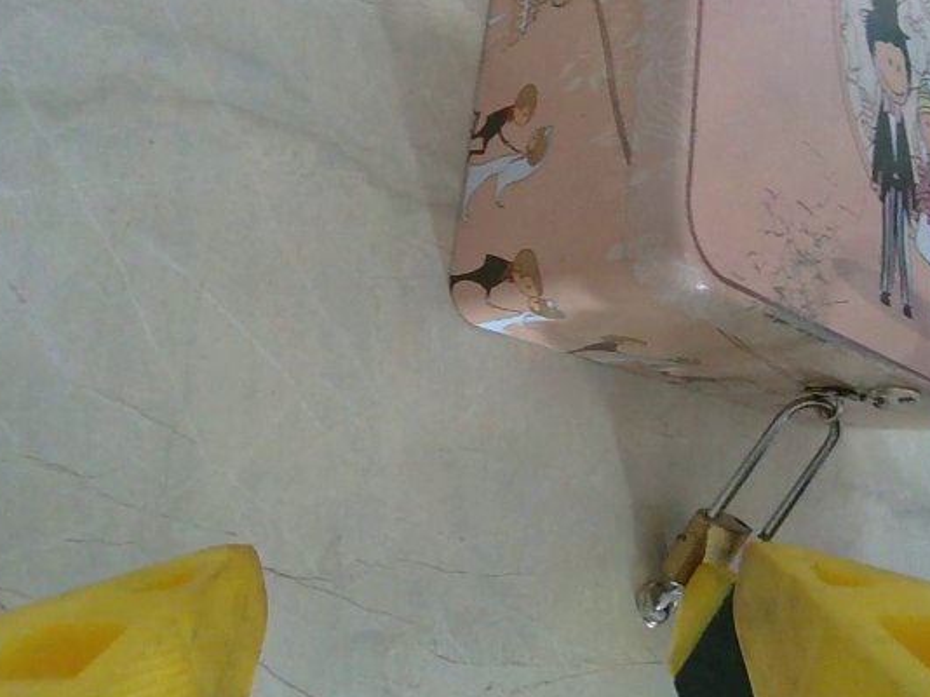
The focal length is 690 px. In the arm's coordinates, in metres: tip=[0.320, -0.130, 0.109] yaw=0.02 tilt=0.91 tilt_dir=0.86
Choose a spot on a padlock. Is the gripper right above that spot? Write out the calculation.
Padlock: pixel (714, 537)
Going straight down, the gripper lands at: (246, 525)
Error right in the picture: about 0.148 m
Error up in the picture: about -0.013 m
Picture right, in the arm's axes = (cos(yaw), sin(yaw)) = (cos(0.02), sin(0.02)) = (1.000, 0.020)
Picture up, in the arm's axes = (-sin(yaw), cos(yaw)) = (-0.020, 1.000)
Move = error right * picture right + error up * picture up = 0.148 * (1.000, 0.020) + (-0.013) * (-0.020, 1.000) = (0.148, -0.010) m
Goal = tip + move = (0.320, -0.130) + (0.148, -0.010) = (0.468, -0.140) m
Distance to move = sqrt(0.148^2 + (-0.010)^2) = 0.148 m
Lined up (within 0.02 m)? 0.148 >= 0.02, so no
